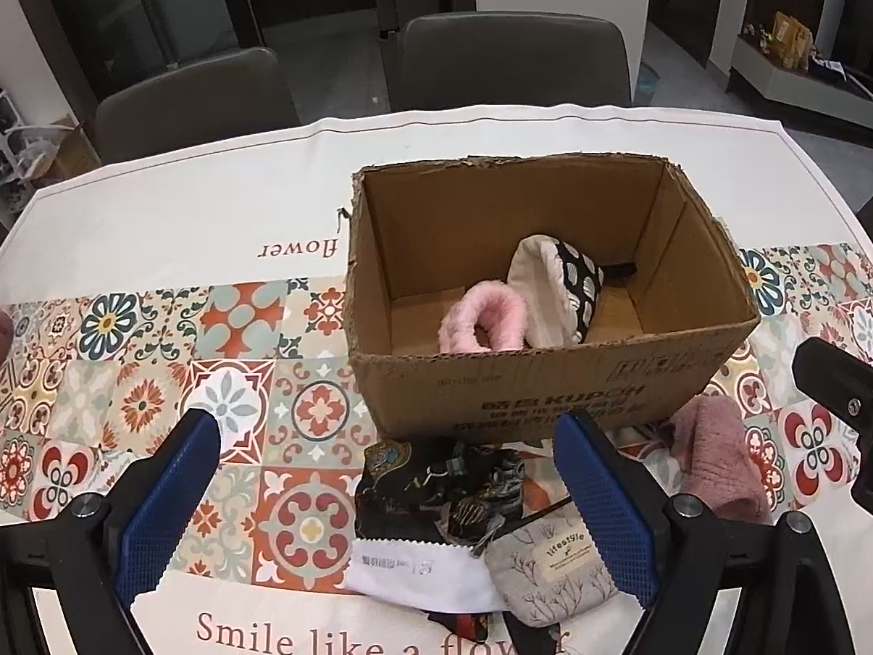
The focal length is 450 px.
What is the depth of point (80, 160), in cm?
147.4
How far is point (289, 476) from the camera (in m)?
0.33
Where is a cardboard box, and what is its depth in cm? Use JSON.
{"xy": [433, 229], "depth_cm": 33.6}
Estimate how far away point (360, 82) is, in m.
2.17
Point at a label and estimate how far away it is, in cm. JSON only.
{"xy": [570, 549], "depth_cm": 24.5}
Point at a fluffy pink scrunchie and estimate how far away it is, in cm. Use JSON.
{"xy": [493, 307], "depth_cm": 33.6}
